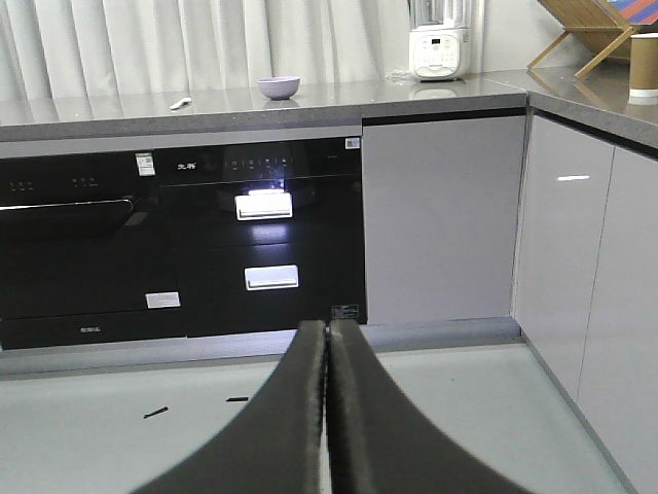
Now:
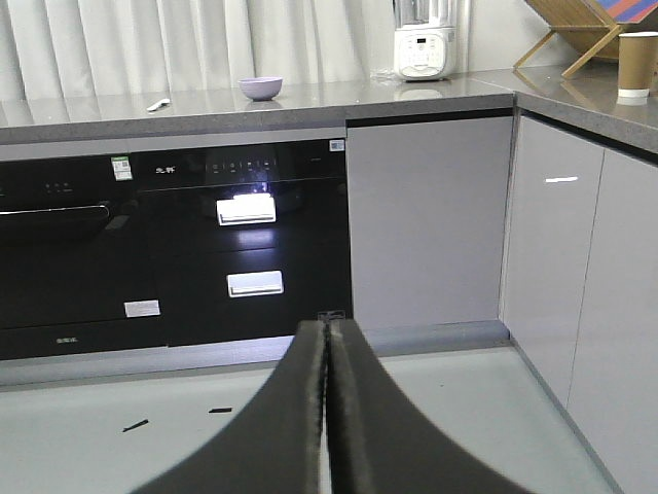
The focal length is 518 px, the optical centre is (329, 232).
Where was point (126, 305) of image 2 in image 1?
[148, 296]
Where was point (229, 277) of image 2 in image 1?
[246, 270]
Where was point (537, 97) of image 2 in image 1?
[550, 97]
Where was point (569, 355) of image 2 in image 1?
[578, 350]
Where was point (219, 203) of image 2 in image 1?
[238, 198]
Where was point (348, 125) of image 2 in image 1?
[363, 123]
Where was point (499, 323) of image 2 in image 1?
[510, 320]
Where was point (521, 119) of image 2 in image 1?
[534, 119]
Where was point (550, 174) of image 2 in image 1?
[562, 172]
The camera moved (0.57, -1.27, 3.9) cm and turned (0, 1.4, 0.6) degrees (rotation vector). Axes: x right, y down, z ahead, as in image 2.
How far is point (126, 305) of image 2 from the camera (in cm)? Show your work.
Same point in image 1: (148, 296)
Lens distortion: small
Without the rotation = (148, 296) rotated by (0, -1.4, -0.6) degrees = (134, 299)
Parallax in x = 134 - 126 = 8 px, too small to triangulate
Estimated depth ≈ 156.7 cm
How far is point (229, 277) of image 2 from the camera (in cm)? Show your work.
Same point in image 1: (246, 270)
Lens distortion: small
Without the rotation = (246, 270) rotated by (0, -1.4, -0.6) degrees = (233, 271)
Parallax in y = 271 - 277 = -6 px, too small to triangulate
Estimated depth ≈ 155.5 cm
